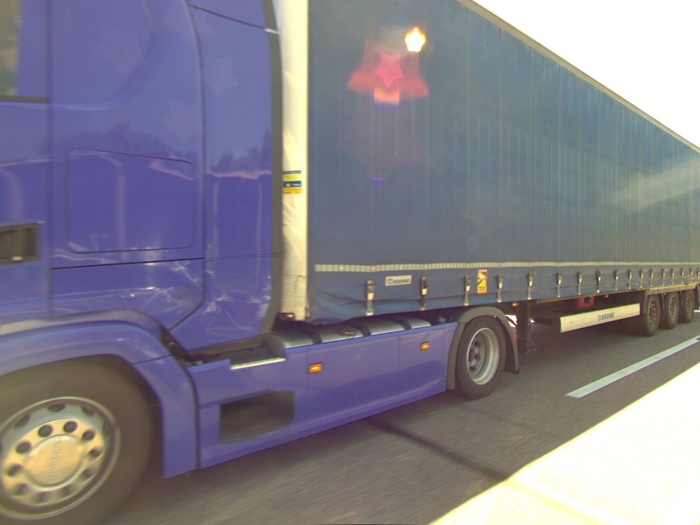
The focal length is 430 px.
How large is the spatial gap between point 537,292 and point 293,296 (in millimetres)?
3376

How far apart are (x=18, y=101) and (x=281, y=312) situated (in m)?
3.02

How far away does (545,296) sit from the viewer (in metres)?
5.43

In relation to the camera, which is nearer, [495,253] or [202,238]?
[202,238]

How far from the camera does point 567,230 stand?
5693mm

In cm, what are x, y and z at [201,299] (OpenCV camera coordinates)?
(-92, 22, 274)

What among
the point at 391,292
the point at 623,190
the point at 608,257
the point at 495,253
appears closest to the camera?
the point at 391,292

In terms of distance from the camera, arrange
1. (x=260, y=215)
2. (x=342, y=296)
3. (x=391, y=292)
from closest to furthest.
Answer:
(x=260, y=215) → (x=342, y=296) → (x=391, y=292)

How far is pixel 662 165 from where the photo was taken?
26.5ft

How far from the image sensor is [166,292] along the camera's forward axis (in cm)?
262

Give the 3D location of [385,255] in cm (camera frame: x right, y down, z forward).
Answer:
(29, -6, 362)

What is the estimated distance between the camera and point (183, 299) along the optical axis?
8.74 feet

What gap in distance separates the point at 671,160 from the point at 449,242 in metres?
7.24

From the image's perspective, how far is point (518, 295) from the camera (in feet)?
16.2

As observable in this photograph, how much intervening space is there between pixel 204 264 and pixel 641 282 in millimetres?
7655

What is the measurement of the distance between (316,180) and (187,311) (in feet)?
4.17

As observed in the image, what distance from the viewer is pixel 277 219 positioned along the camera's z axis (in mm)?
3080

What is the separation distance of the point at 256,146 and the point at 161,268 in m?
0.98

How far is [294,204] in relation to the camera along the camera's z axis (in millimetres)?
3153

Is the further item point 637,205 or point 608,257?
point 637,205

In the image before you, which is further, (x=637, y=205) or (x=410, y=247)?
(x=637, y=205)

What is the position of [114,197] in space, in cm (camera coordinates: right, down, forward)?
(-129, -35, 243)

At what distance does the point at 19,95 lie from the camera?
2144 millimetres
